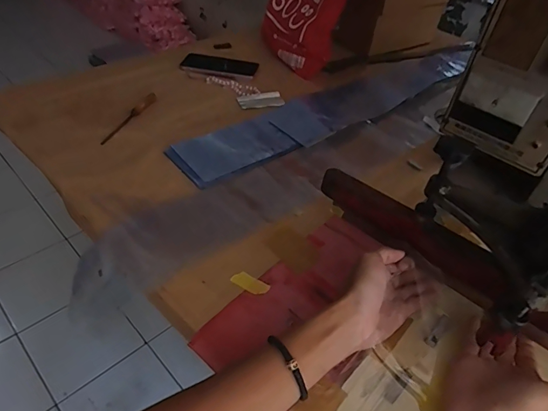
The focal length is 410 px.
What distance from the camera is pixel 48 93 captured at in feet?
2.455

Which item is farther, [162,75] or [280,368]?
[162,75]

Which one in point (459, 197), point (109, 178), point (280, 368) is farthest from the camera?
point (109, 178)

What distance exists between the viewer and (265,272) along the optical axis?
1.610 feet

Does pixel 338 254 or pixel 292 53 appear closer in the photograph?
pixel 338 254

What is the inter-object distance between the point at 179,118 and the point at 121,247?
303mm

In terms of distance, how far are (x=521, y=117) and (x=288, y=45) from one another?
0.537 m

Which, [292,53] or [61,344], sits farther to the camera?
[61,344]

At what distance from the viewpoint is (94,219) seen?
0.520 meters

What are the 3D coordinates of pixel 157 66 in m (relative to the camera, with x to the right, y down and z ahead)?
(-0.252, -0.300, 0.874)

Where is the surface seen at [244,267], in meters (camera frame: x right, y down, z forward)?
(-0.036, 0.075, 0.490)

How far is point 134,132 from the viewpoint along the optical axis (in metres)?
0.677

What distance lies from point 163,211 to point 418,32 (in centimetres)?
92.0

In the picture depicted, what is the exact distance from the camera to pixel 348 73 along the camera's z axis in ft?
3.068

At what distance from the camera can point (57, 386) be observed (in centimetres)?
121.5

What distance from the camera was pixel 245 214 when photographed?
1.817ft

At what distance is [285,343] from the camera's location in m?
0.377

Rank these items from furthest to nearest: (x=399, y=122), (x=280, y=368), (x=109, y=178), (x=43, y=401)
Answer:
(x=43, y=401)
(x=399, y=122)
(x=109, y=178)
(x=280, y=368)

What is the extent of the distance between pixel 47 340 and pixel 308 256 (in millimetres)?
1127

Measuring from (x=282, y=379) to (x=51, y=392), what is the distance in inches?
45.75

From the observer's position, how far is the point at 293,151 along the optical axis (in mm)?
680

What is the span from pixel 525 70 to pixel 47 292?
176.3cm

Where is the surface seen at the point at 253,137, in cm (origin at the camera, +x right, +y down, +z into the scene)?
(-3.4, -11.4, 68.4)
